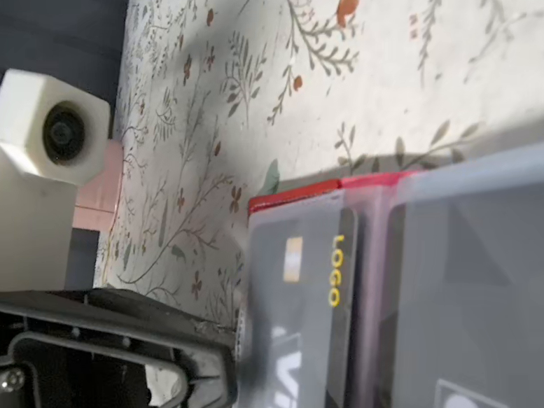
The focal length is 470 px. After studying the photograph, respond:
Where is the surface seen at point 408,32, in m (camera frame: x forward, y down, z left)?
(0.124, -0.039, -0.035)

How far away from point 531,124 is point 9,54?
611 millimetres

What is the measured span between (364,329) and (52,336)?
9.5 centimetres

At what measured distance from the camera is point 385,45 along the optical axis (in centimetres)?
13.2

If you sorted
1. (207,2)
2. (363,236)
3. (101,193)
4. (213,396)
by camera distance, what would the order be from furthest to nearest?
(101,193), (207,2), (213,396), (363,236)

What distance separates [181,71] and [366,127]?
0.214 m

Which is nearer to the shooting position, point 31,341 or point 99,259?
point 31,341

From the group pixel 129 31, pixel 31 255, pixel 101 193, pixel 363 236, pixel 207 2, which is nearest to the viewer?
pixel 363 236

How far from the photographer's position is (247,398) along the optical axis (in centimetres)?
12.7

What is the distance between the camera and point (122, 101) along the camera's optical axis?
51.1 centimetres

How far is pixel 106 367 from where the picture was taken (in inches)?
5.80

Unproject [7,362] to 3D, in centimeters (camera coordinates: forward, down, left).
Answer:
(13.0, 4.2, 7.4)

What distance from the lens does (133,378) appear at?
14.8 cm

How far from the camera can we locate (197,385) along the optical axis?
0.131 m

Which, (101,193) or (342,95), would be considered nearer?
(342,95)

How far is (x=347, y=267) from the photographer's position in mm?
95

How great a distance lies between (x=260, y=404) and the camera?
119 millimetres

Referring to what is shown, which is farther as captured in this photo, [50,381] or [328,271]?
[50,381]

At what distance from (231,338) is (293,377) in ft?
0.164

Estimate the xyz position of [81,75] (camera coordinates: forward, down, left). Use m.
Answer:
(0.601, -0.139, 0.228)

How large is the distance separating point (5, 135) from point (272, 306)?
99 millimetres

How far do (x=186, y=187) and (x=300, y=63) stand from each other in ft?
0.412

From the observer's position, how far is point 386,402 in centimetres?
8.1
